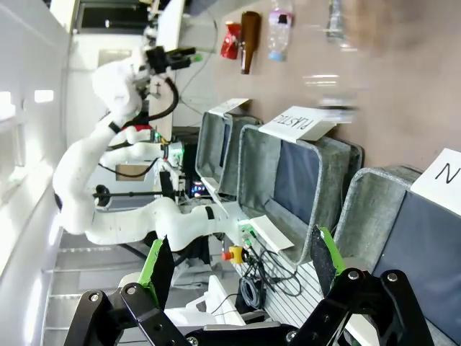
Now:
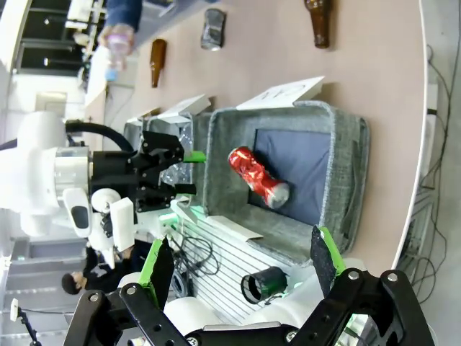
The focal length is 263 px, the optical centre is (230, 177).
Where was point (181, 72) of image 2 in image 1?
[286, 62]
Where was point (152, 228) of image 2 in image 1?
[229, 230]
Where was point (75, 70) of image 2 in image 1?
[140, 28]
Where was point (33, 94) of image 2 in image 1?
[96, 52]
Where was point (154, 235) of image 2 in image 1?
[230, 237]
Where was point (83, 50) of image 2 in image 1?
[148, 8]
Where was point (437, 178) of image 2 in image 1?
out of view
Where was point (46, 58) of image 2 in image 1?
[107, 20]
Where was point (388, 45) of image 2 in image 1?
out of view
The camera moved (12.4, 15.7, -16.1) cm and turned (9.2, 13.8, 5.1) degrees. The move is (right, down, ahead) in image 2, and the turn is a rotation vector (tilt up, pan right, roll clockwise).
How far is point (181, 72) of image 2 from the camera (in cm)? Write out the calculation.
In image 1: (286, 62)
Lens distortion: too large to triangulate
Depth by eye ~ 80.0 cm
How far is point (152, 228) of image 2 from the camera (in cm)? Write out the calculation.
In image 1: (229, 230)
Lens distortion: small
Corrected for the turn = (229, 230) rotated by (-9.2, -13.8, -5.1) degrees = (170, 281)
Shift in y = 281 - 228 = 53 px
Pixels from centre = 281 - 177 = 104 px
Depth = (focal length * move down - pixels from centre * move ahead) / shift = (263 * 15.7 - 104 * (-16.1)) / 53 = (4129.1 - (-1674.4)) / 53 = 5803.5 / 53 = 109.5 cm
